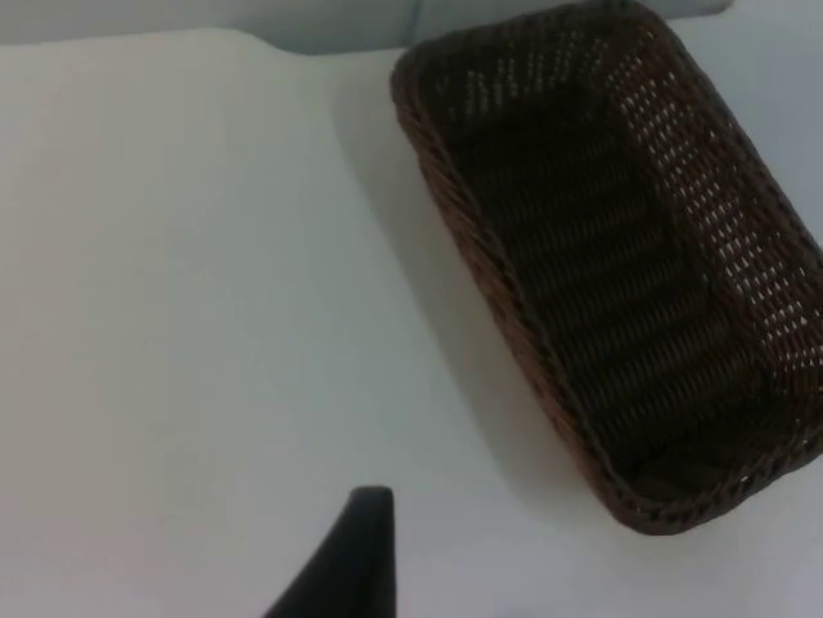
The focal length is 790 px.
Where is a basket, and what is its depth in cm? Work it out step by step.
Position in the image: (617, 258)
Endpoints: (494, 321), (768, 171)
Size in the image = √((768 - 494)² + (321 - 171)²) = 312 px
Physical size ≈ 19.0 cm
Distance = focal length × physical size / size in the image = 790 × 19.0 / 312 = 48.1 cm
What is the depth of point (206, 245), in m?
0.439
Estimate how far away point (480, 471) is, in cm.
42.6
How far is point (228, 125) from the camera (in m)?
0.472
